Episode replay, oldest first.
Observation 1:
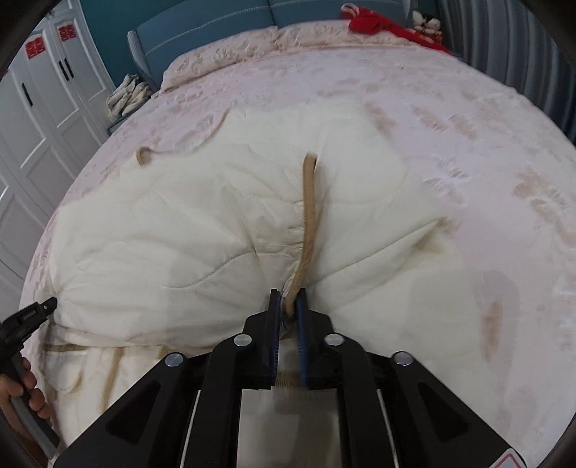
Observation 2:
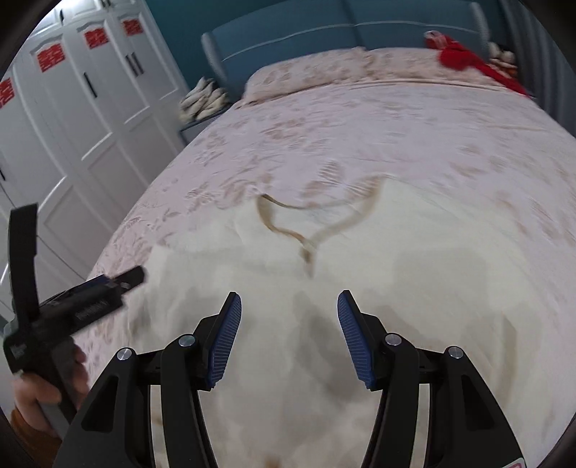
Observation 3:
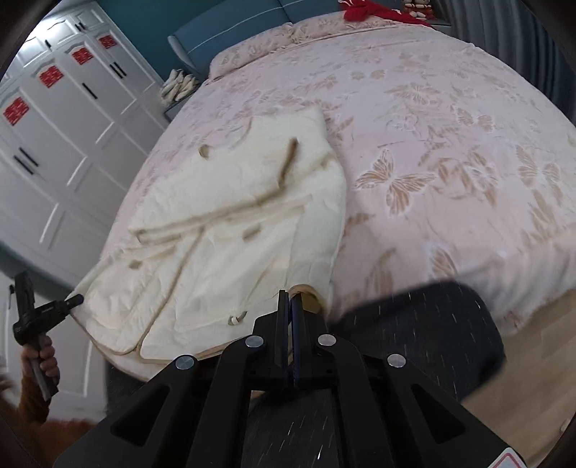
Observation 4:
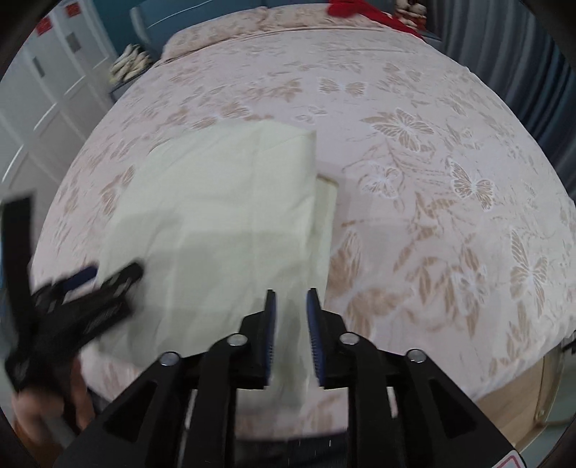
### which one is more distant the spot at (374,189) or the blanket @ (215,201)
spot at (374,189)

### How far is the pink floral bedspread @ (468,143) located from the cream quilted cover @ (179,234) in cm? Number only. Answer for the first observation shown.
34.5

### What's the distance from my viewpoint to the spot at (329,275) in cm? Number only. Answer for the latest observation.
24.3

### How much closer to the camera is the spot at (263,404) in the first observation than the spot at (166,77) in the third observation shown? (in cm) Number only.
146.1

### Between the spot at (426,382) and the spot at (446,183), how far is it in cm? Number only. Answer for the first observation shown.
18.6

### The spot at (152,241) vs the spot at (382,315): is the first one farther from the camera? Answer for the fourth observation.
No

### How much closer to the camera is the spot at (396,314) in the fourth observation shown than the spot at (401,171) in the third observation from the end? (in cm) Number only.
10.6

